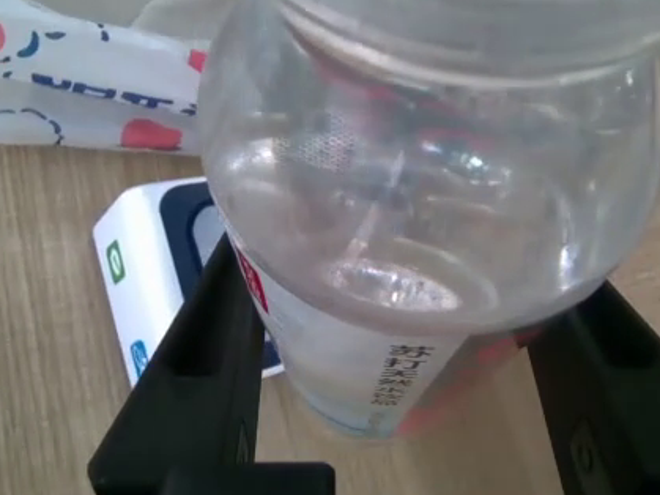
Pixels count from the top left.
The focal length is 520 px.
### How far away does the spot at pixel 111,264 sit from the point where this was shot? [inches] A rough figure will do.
8 inches.

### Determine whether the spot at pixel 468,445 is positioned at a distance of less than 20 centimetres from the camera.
No

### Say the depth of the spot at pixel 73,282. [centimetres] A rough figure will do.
Approximately 23 centimetres.

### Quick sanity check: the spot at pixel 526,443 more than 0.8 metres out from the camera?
No

